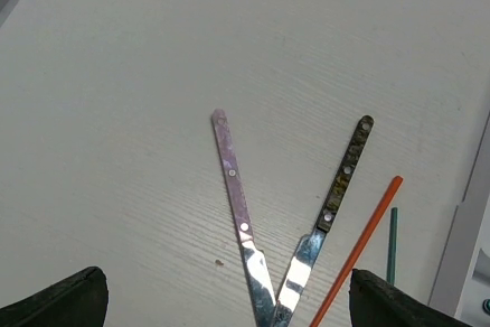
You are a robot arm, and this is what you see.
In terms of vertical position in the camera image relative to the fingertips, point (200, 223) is further up.
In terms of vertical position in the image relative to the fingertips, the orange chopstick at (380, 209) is further up.
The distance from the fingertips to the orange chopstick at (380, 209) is 26 centimetres.
